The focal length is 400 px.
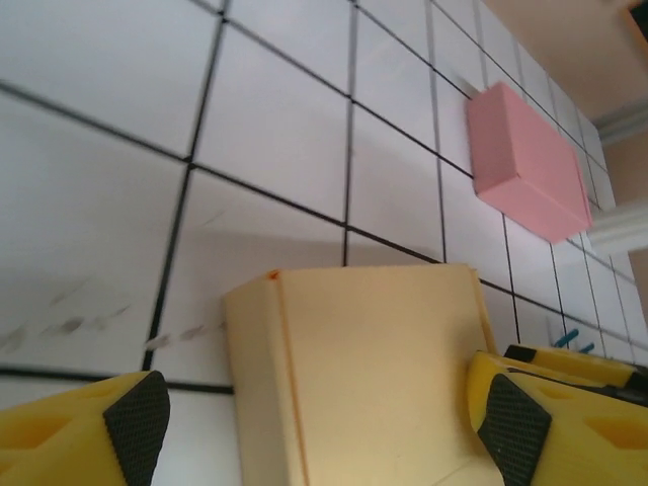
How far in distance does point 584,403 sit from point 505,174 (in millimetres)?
301

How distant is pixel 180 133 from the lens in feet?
0.632

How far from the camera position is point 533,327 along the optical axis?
1.192 ft

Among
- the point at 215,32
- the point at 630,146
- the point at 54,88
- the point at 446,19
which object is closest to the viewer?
the point at 54,88

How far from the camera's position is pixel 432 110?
0.355 m

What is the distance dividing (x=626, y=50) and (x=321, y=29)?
0.596 m

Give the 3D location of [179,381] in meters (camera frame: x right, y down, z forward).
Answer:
(-0.058, 0.055, 0.162)

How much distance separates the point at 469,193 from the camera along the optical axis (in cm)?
35.5

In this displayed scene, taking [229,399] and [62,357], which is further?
[229,399]

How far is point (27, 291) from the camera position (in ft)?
0.454

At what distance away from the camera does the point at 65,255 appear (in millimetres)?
148

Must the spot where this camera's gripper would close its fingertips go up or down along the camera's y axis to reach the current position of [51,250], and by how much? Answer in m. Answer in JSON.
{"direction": "up", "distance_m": 0.032}

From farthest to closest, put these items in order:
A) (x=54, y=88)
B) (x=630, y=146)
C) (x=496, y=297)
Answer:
(x=630, y=146) → (x=496, y=297) → (x=54, y=88)

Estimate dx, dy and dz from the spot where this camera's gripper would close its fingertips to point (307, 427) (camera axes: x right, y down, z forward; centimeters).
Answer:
(-0.7, 3.4, 5.5)

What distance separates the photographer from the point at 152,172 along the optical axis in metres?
0.178

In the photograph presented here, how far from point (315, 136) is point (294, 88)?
0.033 metres

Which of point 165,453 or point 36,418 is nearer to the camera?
point 36,418

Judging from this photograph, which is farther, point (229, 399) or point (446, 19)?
point (446, 19)

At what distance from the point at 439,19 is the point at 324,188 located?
0.296 metres

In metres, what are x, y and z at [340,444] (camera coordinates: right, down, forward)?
(0.007, 0.078, 0.155)

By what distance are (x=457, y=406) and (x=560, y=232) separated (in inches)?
11.67

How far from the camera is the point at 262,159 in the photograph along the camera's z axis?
22.0cm

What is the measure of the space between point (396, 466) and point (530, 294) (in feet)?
0.894

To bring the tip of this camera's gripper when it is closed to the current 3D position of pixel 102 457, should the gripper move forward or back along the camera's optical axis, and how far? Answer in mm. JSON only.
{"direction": "back", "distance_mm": 24}

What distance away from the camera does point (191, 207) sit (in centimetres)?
18.6

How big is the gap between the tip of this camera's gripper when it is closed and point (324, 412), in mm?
68

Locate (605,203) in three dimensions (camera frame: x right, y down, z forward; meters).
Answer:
(0.453, -0.067, 0.632)
